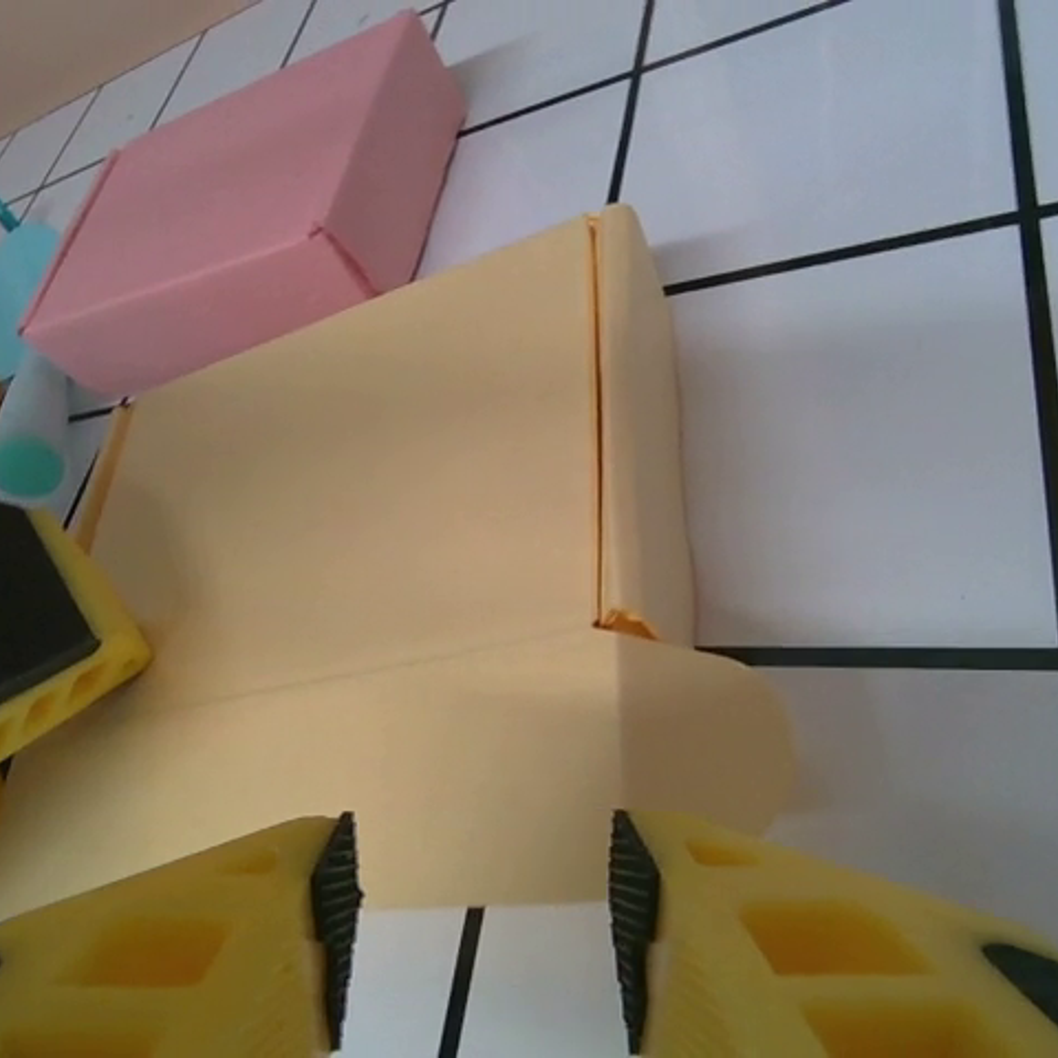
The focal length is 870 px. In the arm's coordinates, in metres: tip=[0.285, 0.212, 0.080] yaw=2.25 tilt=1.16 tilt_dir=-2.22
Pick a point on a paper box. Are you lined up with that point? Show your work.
Paper box: at (384, 534)
Going straight down, the gripper lands at: (697, 967)
Offset right in the picture ≈ -0.040 m
Offset up in the picture ≈ 0.080 m
Picture right, in the arm's axes = (cos(yaw), sin(yaw)) = (cos(2.25), sin(2.25)) = (-0.628, 0.778)
Picture up, in the arm's axes = (-sin(yaw), cos(yaw)) = (-0.778, -0.628)
Move = offset right × picture right + offset up × picture up = -0.040 × (-0.628, 0.778) + 0.080 × (-0.778, -0.628) = (-0.037, -0.081) m
Goal = tip + move = (0.285, 0.212) + (-0.037, -0.081) = (0.248, 0.131) m
Length of the move = √((-0.037)² + (-0.081)²) = 0.089 m
Lined up (within 0.02 m)? 0.089 ≥ 0.02, so no
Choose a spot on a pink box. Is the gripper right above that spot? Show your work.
Pink box: at (276, 208)
Going straight down, the gripper lands at: (697, 967)
Offset right in the picture ≈ -0.077 m
Offset up in the picture ≈ 0.210 m
Picture right, in the arm's axes = (cos(yaw), sin(yaw)) = (cos(2.25), sin(2.25)) = (-0.628, 0.778)
Picture up, in the arm's axes = (-sin(yaw), cos(yaw)) = (-0.778, -0.628)
Move = offset right × picture right + offset up × picture up = -0.077 × (-0.628, 0.778) + 0.210 × (-0.778, -0.628) = (-0.115, -0.192) m
Goal = tip + move = (0.285, 0.212) + (-0.115, -0.192) = (0.170, 0.020) m
Length of the move = √((-0.115)² + (-0.192)²) = 0.224 m
Lined up (within 0.02 m)? 0.224 ≥ 0.02, so no
